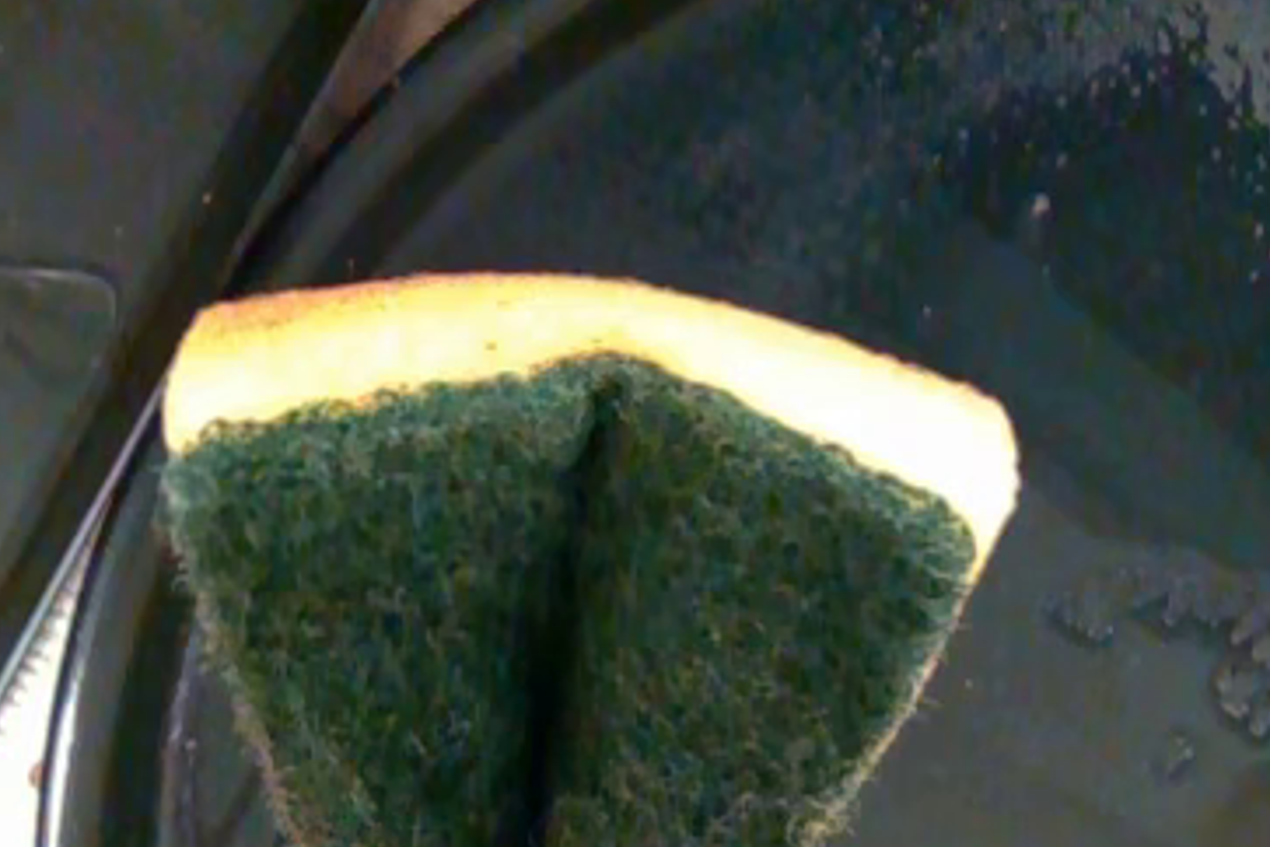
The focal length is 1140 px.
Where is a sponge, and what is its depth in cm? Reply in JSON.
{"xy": [582, 516], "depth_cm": 7.3}
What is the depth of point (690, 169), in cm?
18.3
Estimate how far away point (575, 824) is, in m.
0.074
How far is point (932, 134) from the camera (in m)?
0.192
